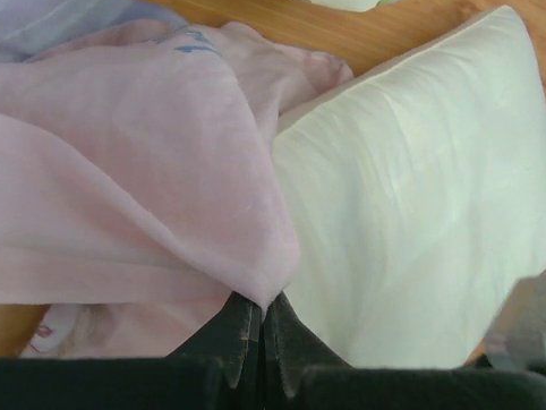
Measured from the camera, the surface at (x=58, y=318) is 25.5 centimeters away.
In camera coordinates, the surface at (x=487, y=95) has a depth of 39.4 centimeters.
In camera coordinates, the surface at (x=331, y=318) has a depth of 27.7 centimeters.
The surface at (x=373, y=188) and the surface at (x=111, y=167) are 18.1 centimeters apart.
